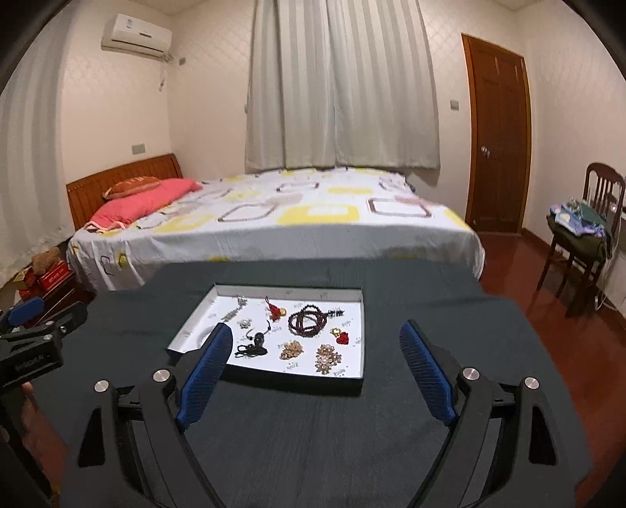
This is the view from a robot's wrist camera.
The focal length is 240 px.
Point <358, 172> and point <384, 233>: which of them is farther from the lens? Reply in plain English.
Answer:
Between point <358, 172> and point <384, 233>, the more distant from the lens is point <358, 172>.
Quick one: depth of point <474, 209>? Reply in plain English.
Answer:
Point <474, 209> lies at roughly 1.93 metres from the camera.
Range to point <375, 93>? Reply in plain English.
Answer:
Point <375, 93> sits 1.53 metres from the camera.
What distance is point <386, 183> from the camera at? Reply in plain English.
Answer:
Point <386, 183> sits 1.34 metres from the camera.
